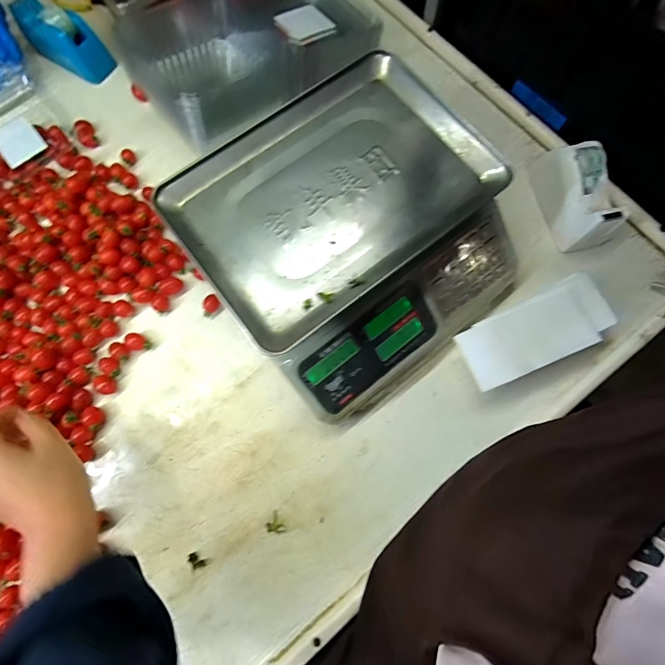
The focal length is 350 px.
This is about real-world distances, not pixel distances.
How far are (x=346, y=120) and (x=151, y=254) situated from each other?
31.5cm

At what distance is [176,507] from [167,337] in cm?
22.1

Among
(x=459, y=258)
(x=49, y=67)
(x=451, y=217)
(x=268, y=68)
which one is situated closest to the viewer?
(x=451, y=217)

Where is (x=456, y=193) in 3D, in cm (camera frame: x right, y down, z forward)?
(14.0, -15.6, 39.1)

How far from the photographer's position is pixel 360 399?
0.428 m

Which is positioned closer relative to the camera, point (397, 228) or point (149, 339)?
point (397, 228)

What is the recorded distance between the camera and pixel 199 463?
0.447m

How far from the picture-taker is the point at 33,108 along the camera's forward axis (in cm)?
54.2

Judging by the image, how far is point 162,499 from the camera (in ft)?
1.441

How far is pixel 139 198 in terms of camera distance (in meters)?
0.531

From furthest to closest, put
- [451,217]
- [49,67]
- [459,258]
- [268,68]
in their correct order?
1. [49,67]
2. [268,68]
3. [459,258]
4. [451,217]

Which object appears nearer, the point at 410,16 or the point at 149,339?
the point at 149,339

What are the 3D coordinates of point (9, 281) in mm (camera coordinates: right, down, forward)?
(-445, -70, 478)

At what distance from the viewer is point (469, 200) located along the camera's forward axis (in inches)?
15.28

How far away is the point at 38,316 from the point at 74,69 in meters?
0.446

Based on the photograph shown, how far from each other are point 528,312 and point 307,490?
350 millimetres

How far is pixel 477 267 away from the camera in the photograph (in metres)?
0.443

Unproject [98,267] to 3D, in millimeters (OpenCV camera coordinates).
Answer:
(-317, -88, 472)

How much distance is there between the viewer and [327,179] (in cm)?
39.7

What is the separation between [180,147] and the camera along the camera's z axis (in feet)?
1.833

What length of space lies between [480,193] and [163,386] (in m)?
0.461

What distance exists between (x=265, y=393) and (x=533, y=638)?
14.20 inches

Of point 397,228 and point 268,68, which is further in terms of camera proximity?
point 268,68
